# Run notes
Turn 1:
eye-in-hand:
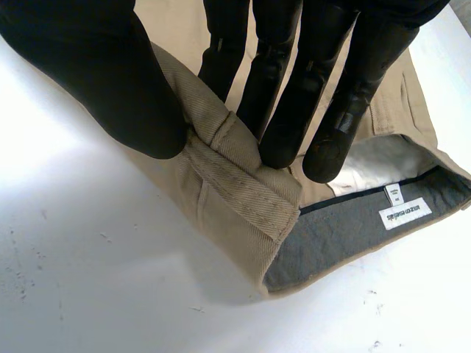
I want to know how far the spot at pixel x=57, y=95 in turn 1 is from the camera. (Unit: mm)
178 mm.

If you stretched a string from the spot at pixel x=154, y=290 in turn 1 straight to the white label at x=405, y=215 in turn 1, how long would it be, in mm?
216 mm.

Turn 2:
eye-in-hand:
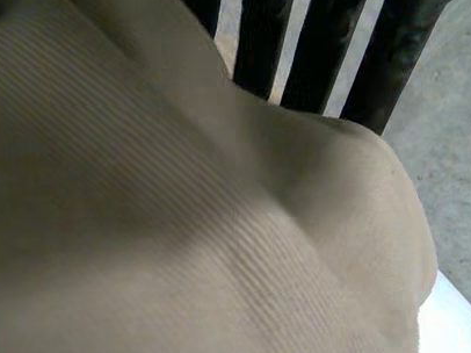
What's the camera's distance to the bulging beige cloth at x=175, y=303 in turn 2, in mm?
64 mm.

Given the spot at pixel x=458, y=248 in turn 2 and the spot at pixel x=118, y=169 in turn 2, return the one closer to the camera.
The spot at pixel x=118, y=169 in turn 2.

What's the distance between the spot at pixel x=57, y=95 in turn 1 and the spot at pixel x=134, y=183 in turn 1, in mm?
74 mm.

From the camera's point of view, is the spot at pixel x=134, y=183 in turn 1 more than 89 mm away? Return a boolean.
True

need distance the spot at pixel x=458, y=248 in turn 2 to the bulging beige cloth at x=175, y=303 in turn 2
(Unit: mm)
545 mm.

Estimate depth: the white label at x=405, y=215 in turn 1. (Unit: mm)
250 mm.

